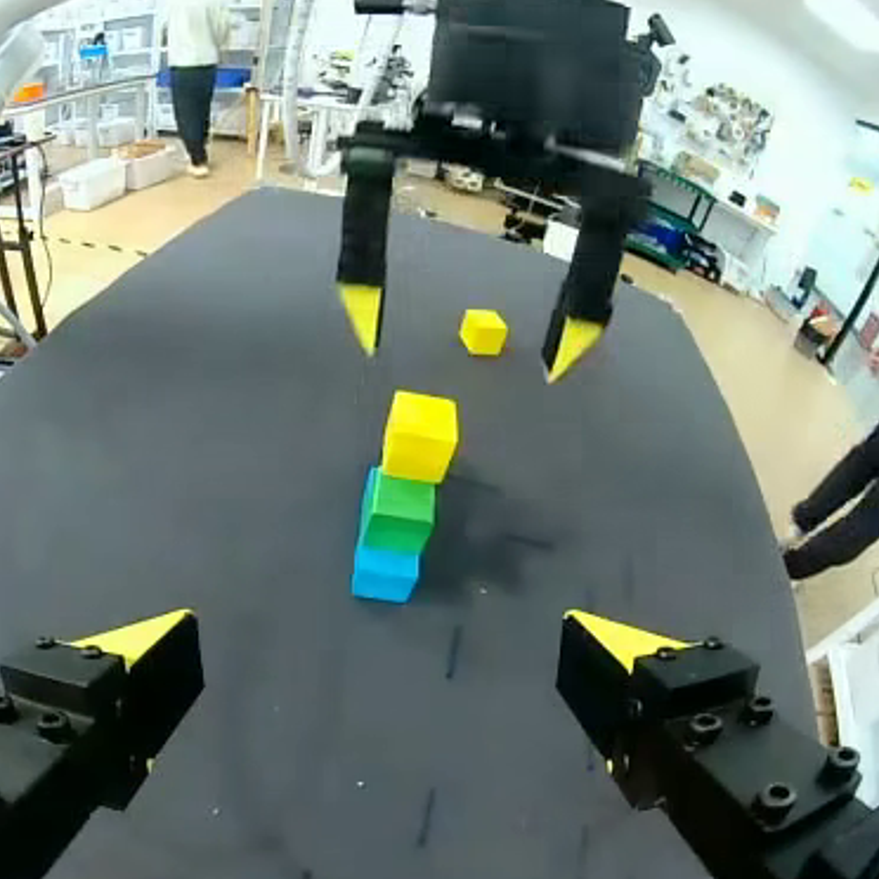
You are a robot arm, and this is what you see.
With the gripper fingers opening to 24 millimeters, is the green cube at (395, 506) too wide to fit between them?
yes

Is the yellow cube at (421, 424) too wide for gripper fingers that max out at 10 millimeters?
yes

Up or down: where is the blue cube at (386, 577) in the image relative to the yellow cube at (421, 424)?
down

